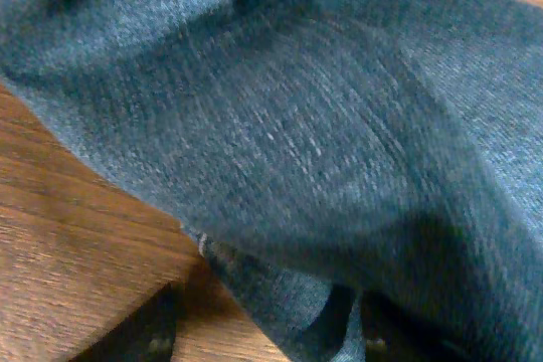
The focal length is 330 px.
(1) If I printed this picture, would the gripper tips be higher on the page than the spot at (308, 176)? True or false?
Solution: false
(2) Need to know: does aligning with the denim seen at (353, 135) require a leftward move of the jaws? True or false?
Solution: false
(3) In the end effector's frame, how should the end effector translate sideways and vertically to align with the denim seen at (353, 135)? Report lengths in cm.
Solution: right 2.7; up 4.0
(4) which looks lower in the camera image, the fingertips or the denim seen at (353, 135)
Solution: the fingertips
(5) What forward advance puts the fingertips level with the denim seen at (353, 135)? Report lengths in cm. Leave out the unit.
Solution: 3.0
